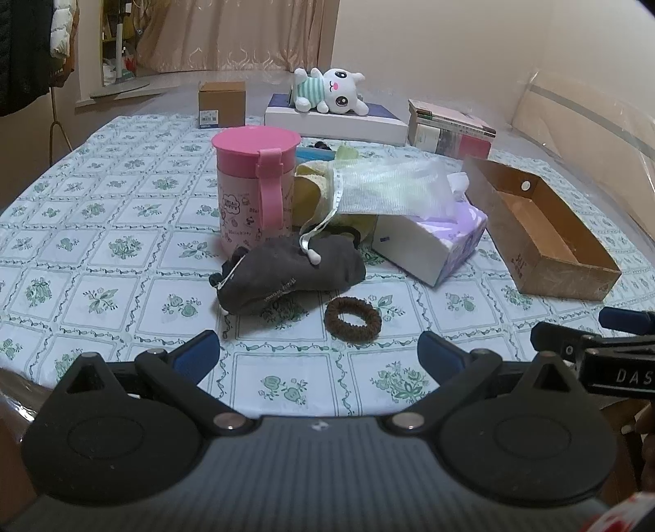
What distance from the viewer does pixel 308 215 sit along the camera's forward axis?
368 mm

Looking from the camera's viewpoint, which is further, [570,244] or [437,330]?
[570,244]

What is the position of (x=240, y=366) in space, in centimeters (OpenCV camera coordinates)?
(-6.7, 9.1, 24.4)

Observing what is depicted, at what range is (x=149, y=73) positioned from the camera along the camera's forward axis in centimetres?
173.7

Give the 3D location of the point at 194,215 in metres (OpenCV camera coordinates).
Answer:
(-0.175, -0.062, 0.398)

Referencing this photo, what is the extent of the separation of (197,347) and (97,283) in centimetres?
26.6

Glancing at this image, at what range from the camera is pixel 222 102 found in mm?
669

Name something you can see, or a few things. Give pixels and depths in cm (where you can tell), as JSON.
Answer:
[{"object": "open cardboard box", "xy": [549, 237], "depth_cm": 48.0}, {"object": "brown hair scrunchie", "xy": [353, 319], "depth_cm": 29.8}, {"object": "purple tissue pack", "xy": [434, 241], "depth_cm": 31.0}, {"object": "pink lidded cup", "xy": [256, 188], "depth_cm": 28.4}, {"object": "pale green mesh cloth", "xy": [393, 188]}, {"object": "white plush toy", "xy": [332, 89], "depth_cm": 65.1}]

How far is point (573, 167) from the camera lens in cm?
113.3

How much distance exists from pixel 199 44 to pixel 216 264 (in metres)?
2.190

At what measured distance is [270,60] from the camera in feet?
6.115

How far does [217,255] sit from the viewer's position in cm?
34.5

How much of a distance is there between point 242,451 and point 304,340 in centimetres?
22.7

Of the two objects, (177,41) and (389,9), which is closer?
(389,9)

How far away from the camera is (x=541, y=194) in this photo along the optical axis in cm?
55.8

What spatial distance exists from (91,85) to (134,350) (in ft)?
6.346

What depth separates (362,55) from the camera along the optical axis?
1302 millimetres

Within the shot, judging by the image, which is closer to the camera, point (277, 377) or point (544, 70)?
point (277, 377)
